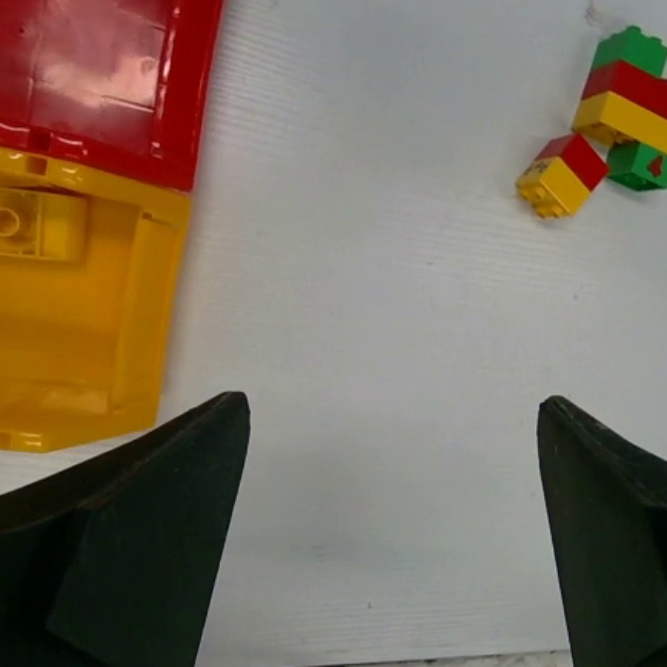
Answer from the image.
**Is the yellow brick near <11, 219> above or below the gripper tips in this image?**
above

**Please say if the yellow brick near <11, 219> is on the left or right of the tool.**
left

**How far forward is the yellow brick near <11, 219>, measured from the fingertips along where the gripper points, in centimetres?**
13.8cm

